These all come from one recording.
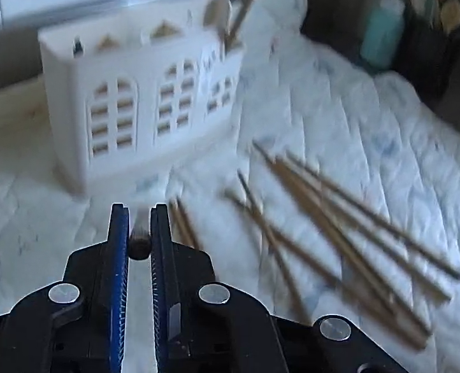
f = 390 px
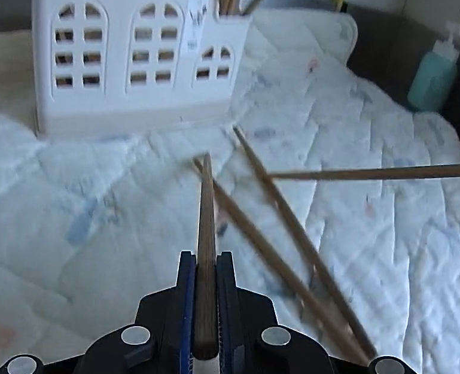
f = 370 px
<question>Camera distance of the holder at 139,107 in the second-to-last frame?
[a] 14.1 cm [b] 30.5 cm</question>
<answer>b</answer>
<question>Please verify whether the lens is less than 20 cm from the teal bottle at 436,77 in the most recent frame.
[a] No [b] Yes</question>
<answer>a</answer>
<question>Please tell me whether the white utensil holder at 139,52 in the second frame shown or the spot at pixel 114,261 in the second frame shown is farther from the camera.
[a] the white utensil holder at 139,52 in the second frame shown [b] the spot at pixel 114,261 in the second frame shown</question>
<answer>a</answer>
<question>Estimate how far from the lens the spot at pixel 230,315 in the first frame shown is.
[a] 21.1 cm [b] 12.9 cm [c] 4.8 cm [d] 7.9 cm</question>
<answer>d</answer>
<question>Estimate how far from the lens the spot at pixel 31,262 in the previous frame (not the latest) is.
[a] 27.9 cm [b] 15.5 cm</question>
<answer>a</answer>
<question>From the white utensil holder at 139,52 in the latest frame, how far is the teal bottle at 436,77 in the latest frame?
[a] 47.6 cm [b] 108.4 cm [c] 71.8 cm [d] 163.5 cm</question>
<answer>a</answer>
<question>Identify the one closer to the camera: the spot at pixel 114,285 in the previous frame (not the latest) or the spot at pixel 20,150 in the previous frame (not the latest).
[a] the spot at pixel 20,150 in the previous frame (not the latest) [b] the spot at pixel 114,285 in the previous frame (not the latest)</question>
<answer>b</answer>
